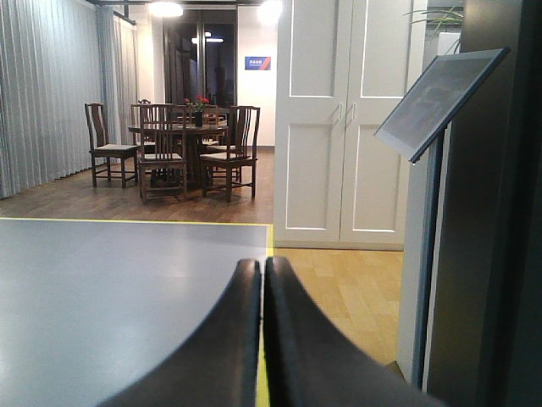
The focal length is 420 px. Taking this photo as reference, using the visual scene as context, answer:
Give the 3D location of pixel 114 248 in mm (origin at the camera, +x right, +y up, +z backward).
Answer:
(-997, -420, -2867)

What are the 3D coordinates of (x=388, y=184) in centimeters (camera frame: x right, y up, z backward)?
(86.1, 1.6, -279.5)

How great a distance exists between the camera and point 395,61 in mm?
2608

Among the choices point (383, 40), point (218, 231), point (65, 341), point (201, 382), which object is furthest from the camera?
point (218, 231)

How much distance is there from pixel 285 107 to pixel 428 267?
2.000 metres

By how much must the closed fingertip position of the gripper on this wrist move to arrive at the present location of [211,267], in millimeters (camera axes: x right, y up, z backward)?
(-306, -476, -2483)

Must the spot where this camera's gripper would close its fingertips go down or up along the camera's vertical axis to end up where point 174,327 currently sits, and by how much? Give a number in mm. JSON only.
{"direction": "down", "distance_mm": 623}

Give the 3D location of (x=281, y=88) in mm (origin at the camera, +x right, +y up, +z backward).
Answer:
(140, 638, -2699)

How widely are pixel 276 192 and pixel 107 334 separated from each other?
1406 mm

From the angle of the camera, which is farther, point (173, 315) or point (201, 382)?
point (173, 315)

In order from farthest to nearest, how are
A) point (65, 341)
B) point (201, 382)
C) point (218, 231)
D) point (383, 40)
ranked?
point (218, 231)
point (383, 40)
point (65, 341)
point (201, 382)

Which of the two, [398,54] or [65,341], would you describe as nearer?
[65,341]

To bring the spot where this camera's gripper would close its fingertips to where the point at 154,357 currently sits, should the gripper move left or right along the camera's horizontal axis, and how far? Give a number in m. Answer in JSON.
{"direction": "left", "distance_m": 0.435}

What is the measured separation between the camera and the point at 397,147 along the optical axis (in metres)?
0.764

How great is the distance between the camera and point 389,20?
8.401ft

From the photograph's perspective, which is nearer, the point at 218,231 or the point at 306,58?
the point at 306,58

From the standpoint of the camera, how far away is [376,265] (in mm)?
2627

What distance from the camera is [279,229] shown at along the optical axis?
2924 millimetres

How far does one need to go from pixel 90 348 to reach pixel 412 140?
5.384ft

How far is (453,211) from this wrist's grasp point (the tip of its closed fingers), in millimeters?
1013

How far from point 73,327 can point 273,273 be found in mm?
2152

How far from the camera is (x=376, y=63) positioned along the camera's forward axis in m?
2.616

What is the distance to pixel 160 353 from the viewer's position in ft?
5.766

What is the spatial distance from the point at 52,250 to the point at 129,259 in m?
0.679

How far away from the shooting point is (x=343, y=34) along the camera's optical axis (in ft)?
8.528

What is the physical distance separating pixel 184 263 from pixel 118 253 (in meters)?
0.475

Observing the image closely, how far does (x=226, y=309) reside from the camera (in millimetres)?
88
